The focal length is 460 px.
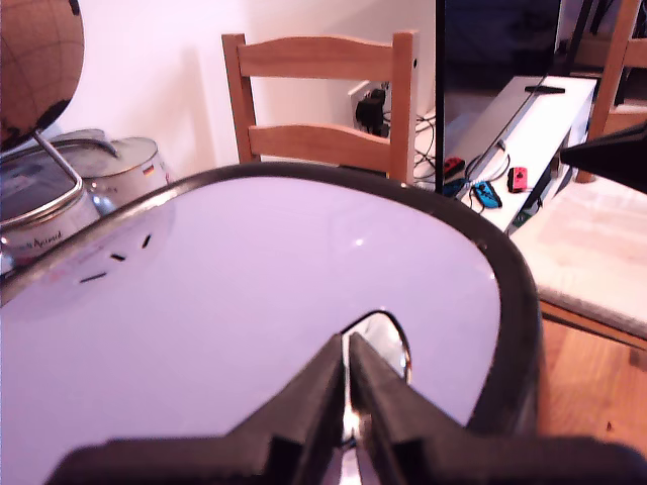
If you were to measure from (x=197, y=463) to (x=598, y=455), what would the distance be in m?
0.05

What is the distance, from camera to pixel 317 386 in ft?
0.32

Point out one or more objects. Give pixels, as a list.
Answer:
- steel pot [121,168]
- metal button [383,338]

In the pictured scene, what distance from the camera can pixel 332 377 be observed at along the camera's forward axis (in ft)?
0.34

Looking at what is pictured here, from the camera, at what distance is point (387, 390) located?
9.5 cm

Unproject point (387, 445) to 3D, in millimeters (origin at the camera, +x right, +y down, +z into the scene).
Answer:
(10, 34, 77)

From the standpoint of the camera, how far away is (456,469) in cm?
5.2

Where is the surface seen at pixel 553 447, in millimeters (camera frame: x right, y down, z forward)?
(27, 25, 55)

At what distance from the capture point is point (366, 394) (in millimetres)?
97

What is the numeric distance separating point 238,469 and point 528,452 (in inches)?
1.34

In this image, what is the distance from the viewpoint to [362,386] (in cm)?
10.1

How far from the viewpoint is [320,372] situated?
4.13 inches

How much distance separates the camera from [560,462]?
53 millimetres
